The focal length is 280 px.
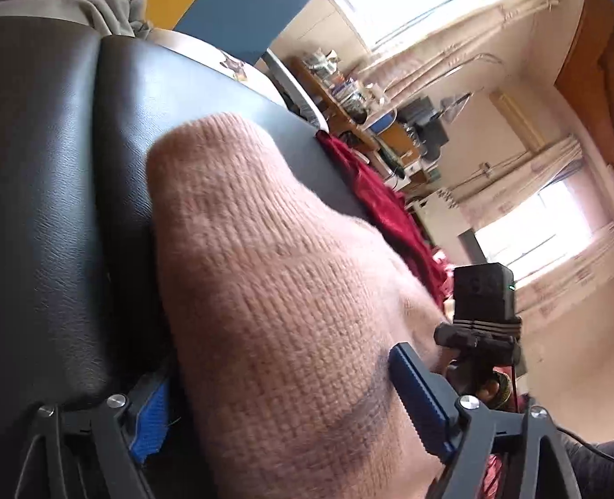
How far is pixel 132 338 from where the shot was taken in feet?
0.34

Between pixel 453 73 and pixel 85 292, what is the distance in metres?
2.51

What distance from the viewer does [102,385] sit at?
0.08 m

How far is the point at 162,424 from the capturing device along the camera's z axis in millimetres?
71

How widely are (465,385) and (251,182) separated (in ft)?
0.79

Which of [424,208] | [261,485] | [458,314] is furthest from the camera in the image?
[424,208]

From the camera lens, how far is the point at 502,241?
7.944ft

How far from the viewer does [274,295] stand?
0.297ft

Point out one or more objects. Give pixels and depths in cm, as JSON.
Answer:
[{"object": "pink knitted garment", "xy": [281, 293], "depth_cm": 9.1}, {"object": "dark red garment", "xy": [388, 209], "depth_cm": 56.7}]

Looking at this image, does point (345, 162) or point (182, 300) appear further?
point (345, 162)

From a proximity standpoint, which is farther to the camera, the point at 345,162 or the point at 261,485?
the point at 345,162

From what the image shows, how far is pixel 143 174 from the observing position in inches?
6.19

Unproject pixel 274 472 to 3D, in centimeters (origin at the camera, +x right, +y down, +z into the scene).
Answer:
(-1.0, 7.4, 6.9)

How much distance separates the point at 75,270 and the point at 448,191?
10.111 ft

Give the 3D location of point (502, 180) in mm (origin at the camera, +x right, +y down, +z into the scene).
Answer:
(2082, -756, 2318)

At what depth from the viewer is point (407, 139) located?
2.04 meters

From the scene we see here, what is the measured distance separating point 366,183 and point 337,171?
0.07 m

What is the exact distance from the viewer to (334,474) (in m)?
0.07
